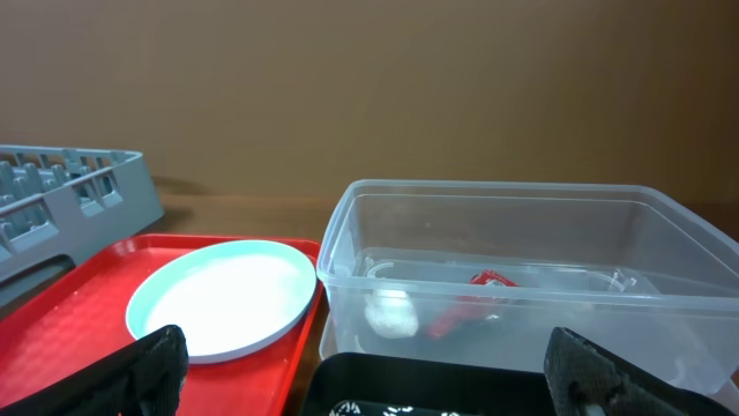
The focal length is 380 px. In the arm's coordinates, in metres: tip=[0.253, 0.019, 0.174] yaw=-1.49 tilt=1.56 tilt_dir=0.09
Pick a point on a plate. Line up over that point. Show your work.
Plate: pixel (232, 292)
Where the gripper would land: below the picture
Gap right in the picture ≈ -0.149 m
Gap up in the picture ≈ 0.250 m
Picture right, in the arm's axes = (cos(yaw), sin(yaw)) = (cos(-1.49), sin(-1.49)) = (0.081, -0.997)
Picture up, in the arm's axes = (-sin(yaw), cos(yaw)) = (0.997, 0.081)
Move = gap right · picture right + gap up · picture up = -0.149 · (0.081, -0.997) + 0.250 · (0.997, 0.081) = (0.237, 0.169) m
New position = tip + move = (0.253, 0.019) + (0.237, 0.169) = (0.490, 0.188) m
Length of the move = √(0.237² + 0.169²) = 0.291 m
Already lined up (within 0.02 m)? 0.291 ≥ 0.02, so no
